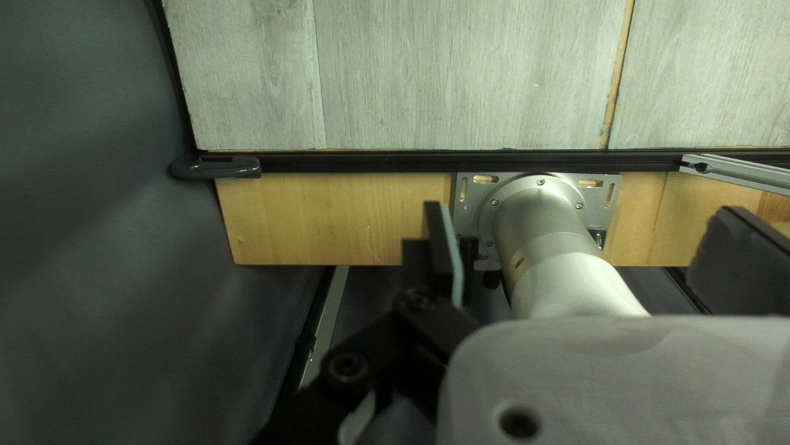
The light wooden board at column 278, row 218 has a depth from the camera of 21.5 in.
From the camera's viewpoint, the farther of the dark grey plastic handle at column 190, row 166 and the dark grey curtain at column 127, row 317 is the dark grey plastic handle.
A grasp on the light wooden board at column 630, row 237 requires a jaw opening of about 2.0 in.
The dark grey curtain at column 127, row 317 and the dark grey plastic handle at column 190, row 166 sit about 6.7 in from each other.
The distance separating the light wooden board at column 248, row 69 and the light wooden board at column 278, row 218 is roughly 6.9 in.
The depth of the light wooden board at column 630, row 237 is 21.0 in.
